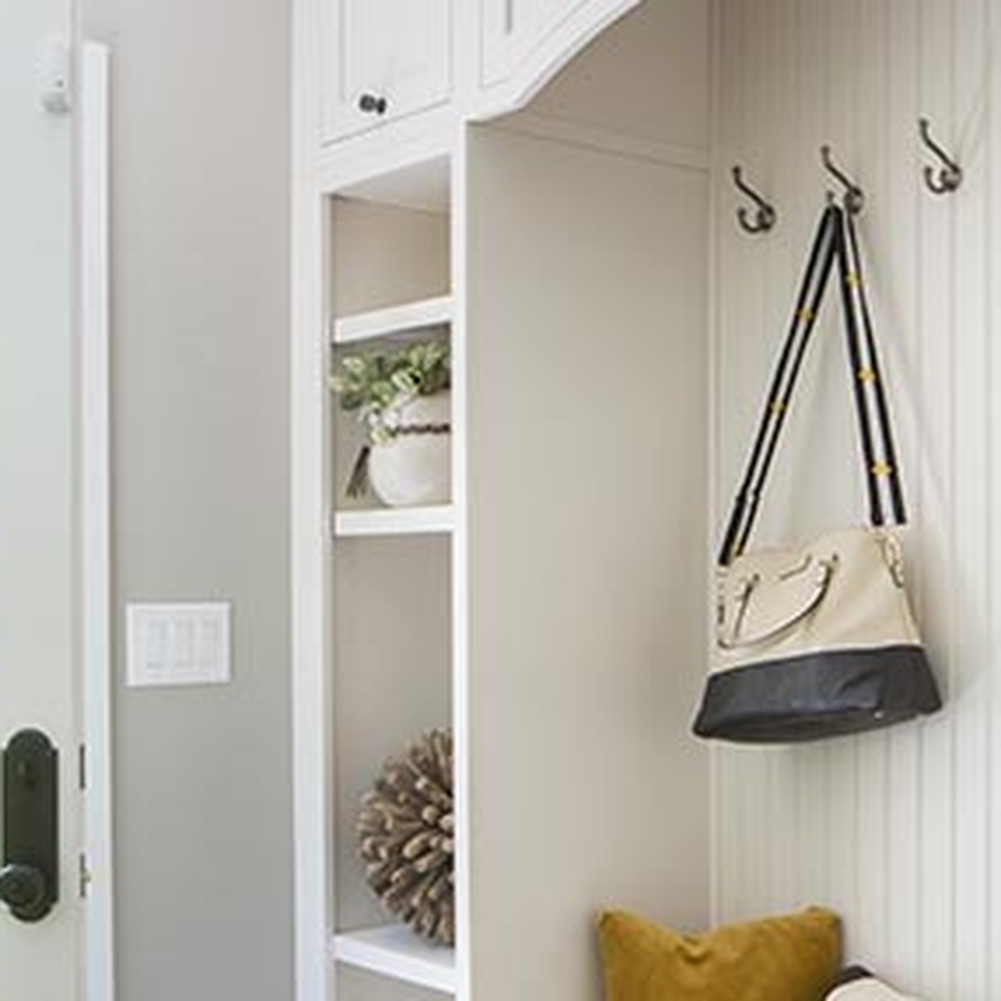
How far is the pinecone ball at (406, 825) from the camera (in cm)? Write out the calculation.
Endpoints: (430, 731), (434, 946)
Real size ≈ 33.9 cm
Apparent size = √((434 − 430)² + (946 − 731)²) = 215 px
Focal length ≈ 1770 px
Depth = focal length × real size / apparent size = 1770 × 33.9 / 215 = 279.1 cm
